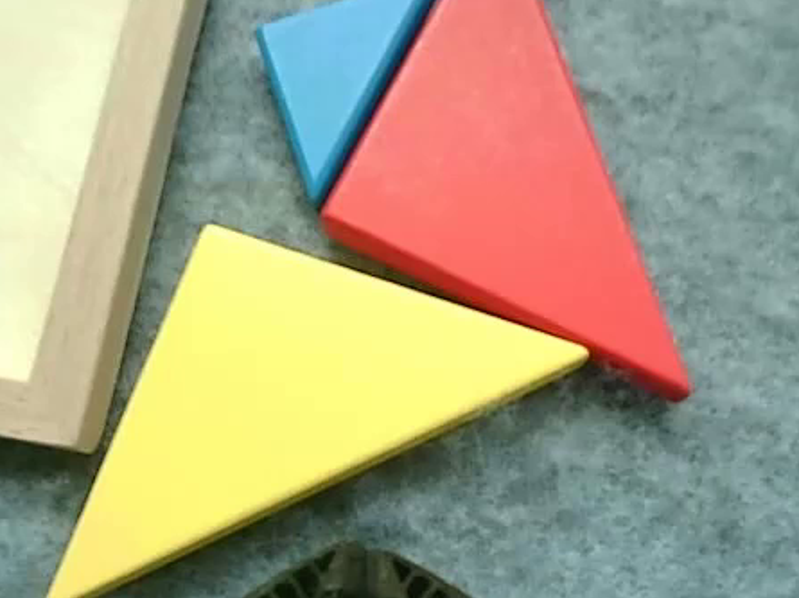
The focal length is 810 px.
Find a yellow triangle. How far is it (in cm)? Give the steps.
Location: (295, 370)
Edges: (201, 238), (320, 488)
Apparent size = √((320 - 201)² + (488 - 238)²) = 277 px
True size ≈ 4.7 cm
Distance from the camera = focal length · true size / apparent size = 810 · 4.7 / 277 = 13.7 cm
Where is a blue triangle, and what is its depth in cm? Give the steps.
Location: (334, 56)
Edges: (259, 28), (379, 94)
Apparent size = √((379 - 259)² + (94 - 28)²) = 137 px
True size ≈ 2.4 cm
Distance from the camera = focal length · true size / apparent size = 810 · 2.4 / 137 = 14.2 cm
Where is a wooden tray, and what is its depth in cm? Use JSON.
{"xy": [2, 114], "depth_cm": 14.5}
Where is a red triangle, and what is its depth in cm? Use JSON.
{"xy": [474, 185], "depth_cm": 13.6}
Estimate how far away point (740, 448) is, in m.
0.140
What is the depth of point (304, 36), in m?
0.142
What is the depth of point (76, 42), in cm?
14.7
